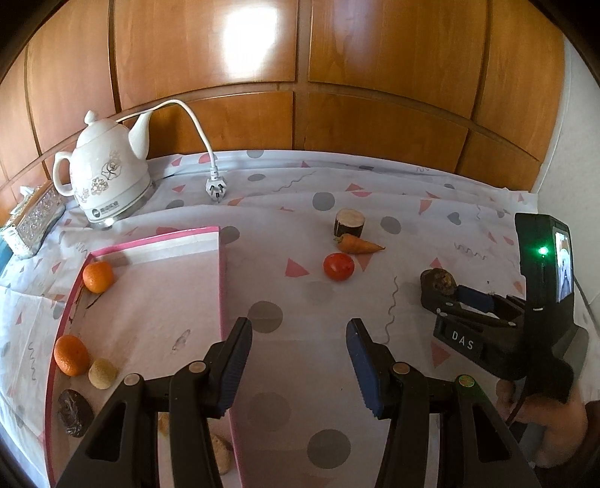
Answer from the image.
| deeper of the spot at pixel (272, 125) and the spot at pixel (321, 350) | The spot at pixel (272, 125). |
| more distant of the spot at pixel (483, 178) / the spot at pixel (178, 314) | The spot at pixel (483, 178). |
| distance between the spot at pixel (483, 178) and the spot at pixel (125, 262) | 76.2cm. |
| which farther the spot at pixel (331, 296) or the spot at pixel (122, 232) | The spot at pixel (122, 232). |
